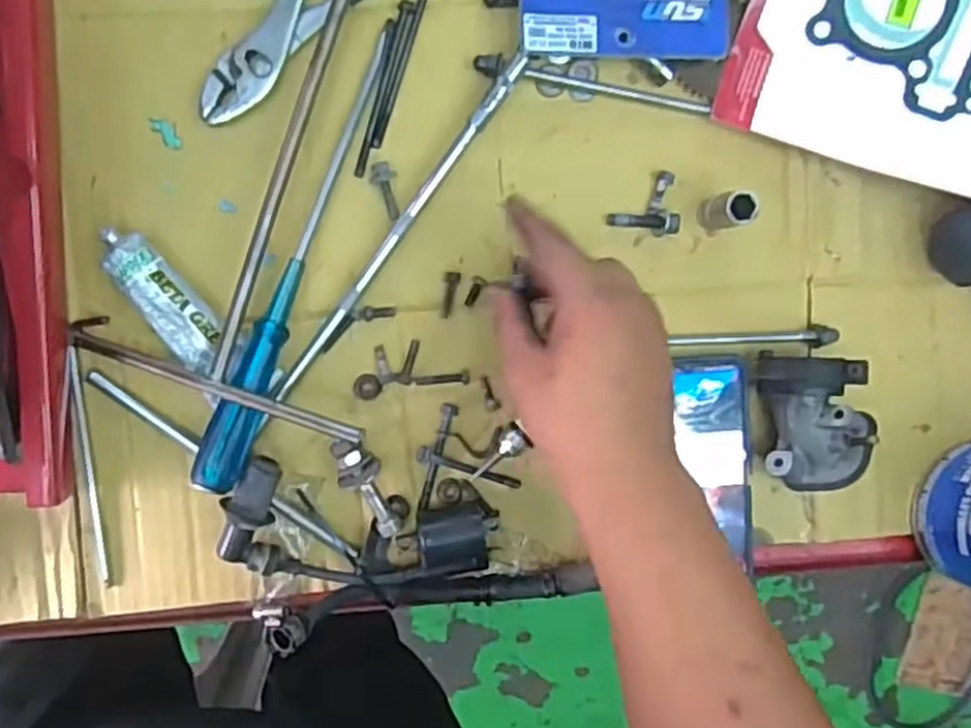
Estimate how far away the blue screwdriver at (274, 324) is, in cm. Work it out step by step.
Opposite edges: (391, 22), (204, 493)
Real size across the view ≈ 29.5 cm
Size in pixels = √((391 − 204)² + (493 − 22)²) = 507 px
Focal length ≈ 790 px
Distance = focal length × real size / size in pixels = 790 × 29.5 / 507 = 46.0 cm
